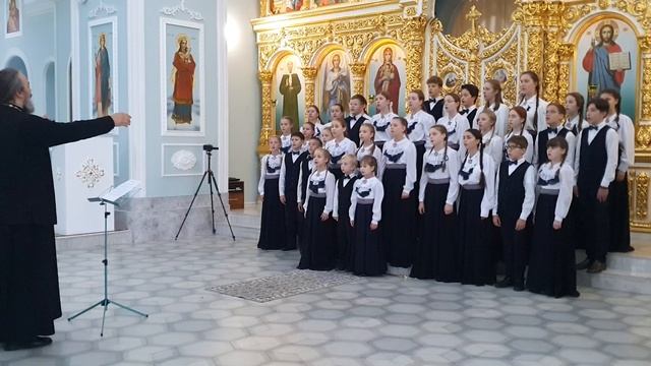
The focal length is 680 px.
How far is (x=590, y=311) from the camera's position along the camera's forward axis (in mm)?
6211

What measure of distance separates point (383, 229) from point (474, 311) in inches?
81.9

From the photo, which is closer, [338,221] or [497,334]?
[497,334]

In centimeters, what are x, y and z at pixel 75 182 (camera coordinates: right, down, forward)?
(-357, -1, 972)

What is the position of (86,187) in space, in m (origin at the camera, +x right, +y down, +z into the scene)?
(-3.46, 0.07, 9.84)

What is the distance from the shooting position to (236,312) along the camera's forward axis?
604cm

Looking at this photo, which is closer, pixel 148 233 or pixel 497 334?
pixel 497 334

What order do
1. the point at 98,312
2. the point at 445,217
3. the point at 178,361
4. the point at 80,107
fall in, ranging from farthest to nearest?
the point at 80,107, the point at 445,217, the point at 98,312, the point at 178,361

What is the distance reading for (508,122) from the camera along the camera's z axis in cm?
777

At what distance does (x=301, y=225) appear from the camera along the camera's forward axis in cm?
896

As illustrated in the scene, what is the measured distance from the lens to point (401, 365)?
15.2 feet

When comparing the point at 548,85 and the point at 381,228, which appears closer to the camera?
the point at 381,228

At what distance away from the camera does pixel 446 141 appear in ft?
24.6

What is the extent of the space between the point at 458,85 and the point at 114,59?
546cm

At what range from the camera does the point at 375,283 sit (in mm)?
7430

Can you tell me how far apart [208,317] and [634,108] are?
6411mm

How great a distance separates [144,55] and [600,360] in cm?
819

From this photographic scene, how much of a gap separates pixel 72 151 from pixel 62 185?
1.67ft

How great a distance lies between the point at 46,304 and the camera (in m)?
4.94

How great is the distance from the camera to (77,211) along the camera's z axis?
9.84 meters

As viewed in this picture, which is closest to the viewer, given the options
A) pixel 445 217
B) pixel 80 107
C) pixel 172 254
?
pixel 445 217

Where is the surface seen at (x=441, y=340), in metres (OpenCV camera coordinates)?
(0.90, 1.21, 5.25)

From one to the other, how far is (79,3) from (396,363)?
9198 mm
